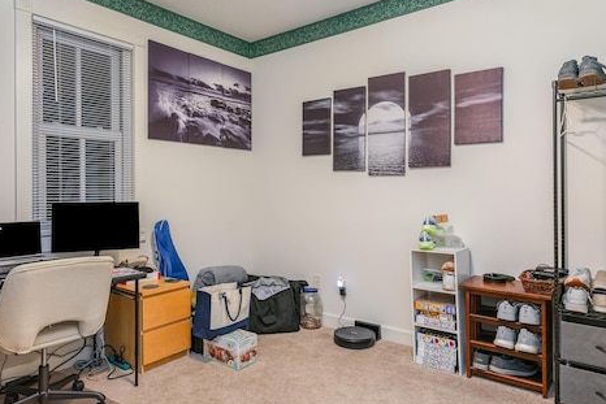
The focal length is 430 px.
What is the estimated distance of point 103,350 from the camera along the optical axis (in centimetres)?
304

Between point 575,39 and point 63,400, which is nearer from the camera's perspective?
point 63,400

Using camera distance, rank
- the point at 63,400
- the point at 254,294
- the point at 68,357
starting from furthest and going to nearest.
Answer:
the point at 254,294
the point at 68,357
the point at 63,400

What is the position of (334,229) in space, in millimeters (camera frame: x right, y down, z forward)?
(278, 252, 3939)

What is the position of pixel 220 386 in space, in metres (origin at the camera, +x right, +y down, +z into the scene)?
(-0.53, 1.18, 2.67)

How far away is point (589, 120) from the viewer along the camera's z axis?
113 inches

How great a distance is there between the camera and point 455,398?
2620mm

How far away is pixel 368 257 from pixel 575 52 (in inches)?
79.1

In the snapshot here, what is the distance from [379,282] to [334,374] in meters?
1.01

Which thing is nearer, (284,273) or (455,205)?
(455,205)

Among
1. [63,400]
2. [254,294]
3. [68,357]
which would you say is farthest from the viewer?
[254,294]

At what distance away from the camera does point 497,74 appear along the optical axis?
315 cm

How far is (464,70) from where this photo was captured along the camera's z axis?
3297 mm

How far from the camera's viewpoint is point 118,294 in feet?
9.60

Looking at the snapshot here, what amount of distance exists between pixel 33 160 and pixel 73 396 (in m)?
1.56

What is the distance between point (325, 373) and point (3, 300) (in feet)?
6.56

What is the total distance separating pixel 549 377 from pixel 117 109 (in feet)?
11.6

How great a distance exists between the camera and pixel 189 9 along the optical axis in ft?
11.9

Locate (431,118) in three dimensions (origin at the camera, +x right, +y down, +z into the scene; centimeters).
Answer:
(97, -63, 342)

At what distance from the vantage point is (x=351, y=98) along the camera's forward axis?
3.82 metres

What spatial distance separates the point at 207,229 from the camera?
13.0ft

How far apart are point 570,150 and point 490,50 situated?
88 centimetres

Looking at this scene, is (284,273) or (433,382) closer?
(433,382)
